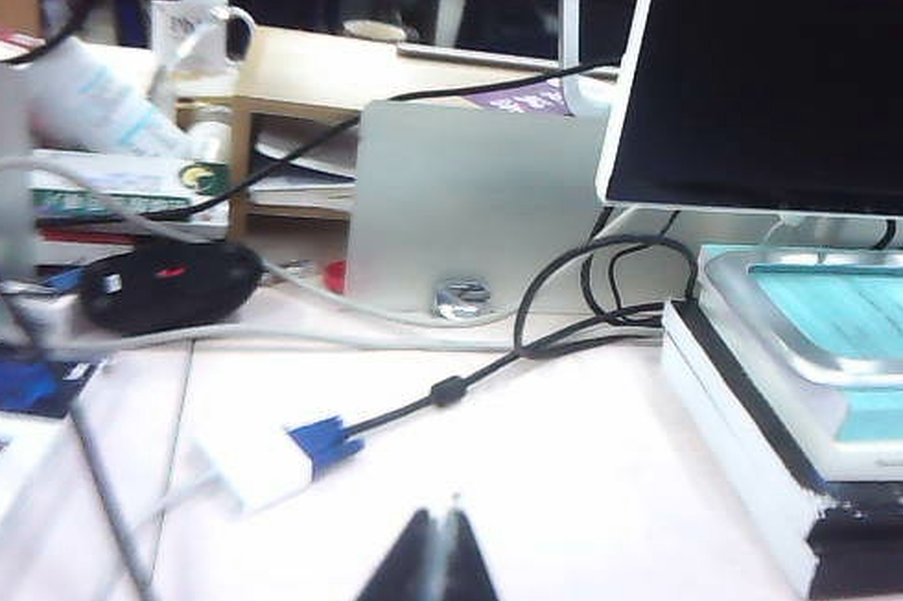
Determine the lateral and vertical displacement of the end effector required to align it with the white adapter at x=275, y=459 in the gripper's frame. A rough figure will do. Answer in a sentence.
Move the gripper 12 centimeters to the left and 26 centimeters down.
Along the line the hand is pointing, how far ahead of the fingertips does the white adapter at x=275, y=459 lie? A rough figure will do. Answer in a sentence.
The white adapter at x=275, y=459 lies ahead of the gripper tips, along the gripper axis, by 26 centimeters.
